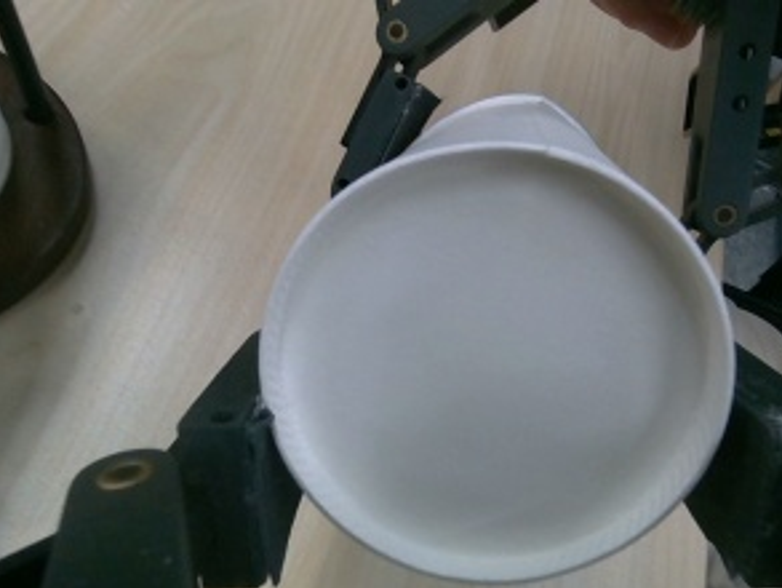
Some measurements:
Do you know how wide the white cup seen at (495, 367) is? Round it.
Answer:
6 centimetres.
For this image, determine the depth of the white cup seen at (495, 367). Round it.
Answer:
7 centimetres.
